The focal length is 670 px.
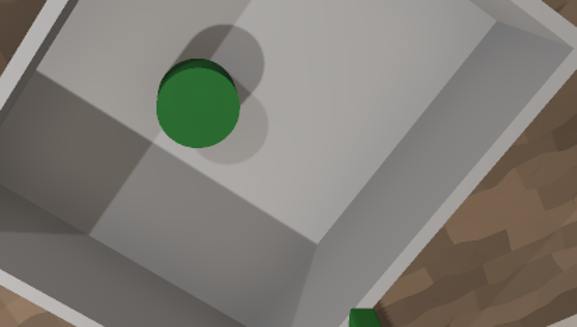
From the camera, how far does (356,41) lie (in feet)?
1.233

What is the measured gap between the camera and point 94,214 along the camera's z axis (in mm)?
390

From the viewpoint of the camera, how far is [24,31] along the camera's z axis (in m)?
0.347

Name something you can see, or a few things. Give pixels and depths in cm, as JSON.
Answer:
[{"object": "bin", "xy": [322, 73], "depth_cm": 38.0}, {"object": "cylinder", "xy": [197, 104], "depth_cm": 35.1}]

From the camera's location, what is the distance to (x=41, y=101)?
36.0 cm

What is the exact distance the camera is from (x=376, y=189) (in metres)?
0.395

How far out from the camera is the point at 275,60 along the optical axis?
373 millimetres

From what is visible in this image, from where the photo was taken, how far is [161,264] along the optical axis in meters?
0.409

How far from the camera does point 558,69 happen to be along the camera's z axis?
1.041ft
